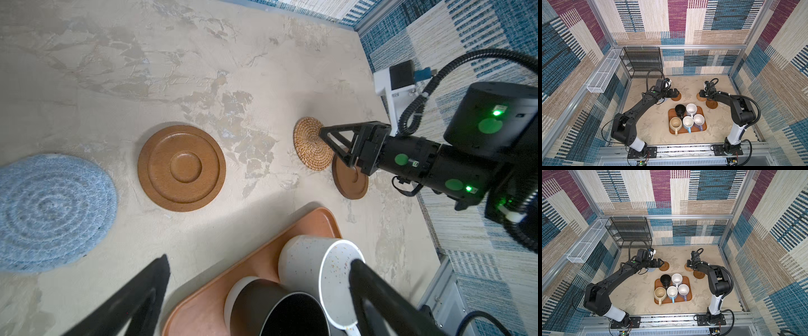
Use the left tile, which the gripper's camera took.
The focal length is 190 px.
Is the blue-grey coaster located at 49,212 on the left or right of the gripper as seen in the photo?
left
Measured only along the gripper's pointing direction, how far away from the fingertips is the blue-grey coaster located at 49,212? No need to be exact.
84 mm
